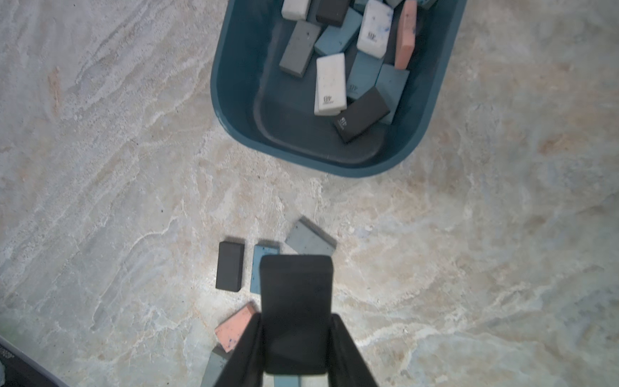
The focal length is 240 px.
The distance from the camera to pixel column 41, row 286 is 284 mm.
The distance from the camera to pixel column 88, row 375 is 273 mm.
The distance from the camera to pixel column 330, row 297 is 82 mm.
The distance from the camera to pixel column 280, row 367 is 89 mm.
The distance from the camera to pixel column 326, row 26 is 230 mm.
